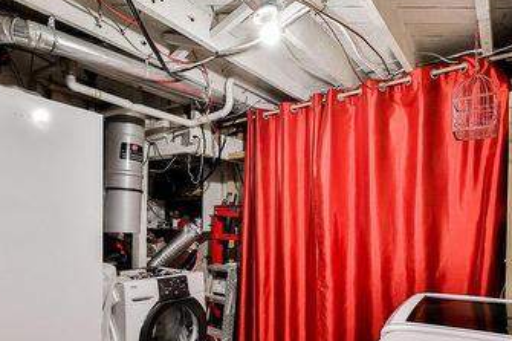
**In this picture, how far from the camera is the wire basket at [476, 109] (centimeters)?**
About 219.7cm

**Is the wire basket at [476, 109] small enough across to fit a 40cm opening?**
Yes

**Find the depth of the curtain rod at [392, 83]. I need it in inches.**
About 97.5in

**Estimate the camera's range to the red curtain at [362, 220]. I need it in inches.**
About 104.1in

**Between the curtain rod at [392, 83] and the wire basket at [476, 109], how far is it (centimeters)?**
About 50.6cm

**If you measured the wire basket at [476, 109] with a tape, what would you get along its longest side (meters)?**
About 0.347m

